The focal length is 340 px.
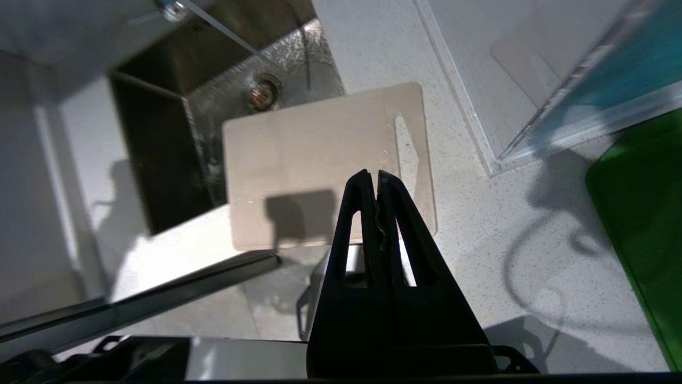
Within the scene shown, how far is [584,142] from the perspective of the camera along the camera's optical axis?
47.8 centimetres

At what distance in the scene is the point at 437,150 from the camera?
1.802ft

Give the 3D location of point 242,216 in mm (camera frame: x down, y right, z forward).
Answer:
(42, -189, 637)

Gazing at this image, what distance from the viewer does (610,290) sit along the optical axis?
0.440 m

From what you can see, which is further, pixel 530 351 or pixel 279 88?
pixel 279 88

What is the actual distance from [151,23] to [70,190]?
0.422 meters

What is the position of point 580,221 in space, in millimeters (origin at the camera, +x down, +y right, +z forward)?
(38, 332, 476)

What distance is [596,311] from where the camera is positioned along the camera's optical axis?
0.443 meters

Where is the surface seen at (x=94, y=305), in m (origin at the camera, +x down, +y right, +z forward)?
(0.250, -0.562, 0.760)

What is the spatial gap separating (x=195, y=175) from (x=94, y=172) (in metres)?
0.219

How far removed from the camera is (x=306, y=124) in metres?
0.618

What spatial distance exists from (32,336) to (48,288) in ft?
0.299

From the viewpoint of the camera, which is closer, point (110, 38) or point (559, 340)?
point (559, 340)

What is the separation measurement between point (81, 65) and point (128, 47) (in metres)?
0.147

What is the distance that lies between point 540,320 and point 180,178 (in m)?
0.806

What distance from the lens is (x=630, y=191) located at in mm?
450

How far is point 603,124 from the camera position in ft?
1.431

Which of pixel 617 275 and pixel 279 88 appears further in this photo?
pixel 279 88

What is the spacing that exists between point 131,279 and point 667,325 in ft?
2.963

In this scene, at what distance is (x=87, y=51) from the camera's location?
0.804m

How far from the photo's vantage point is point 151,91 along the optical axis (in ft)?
2.827
